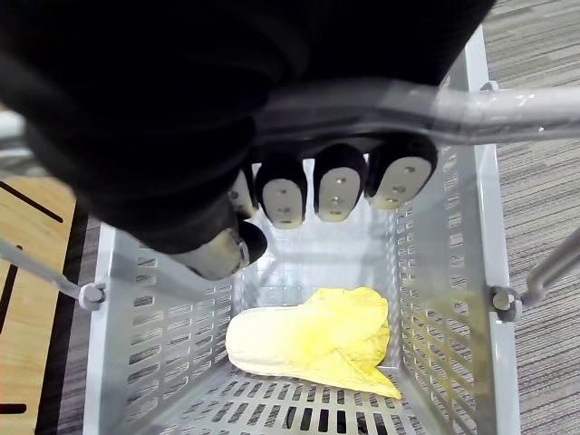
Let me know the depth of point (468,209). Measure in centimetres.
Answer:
16.0 cm
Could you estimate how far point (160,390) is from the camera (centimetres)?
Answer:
22.9 cm
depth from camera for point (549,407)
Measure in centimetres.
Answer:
47.9 cm
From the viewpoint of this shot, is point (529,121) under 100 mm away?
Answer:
Yes
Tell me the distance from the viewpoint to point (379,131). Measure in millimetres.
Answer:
75 mm
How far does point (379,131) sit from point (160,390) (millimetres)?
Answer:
257 mm
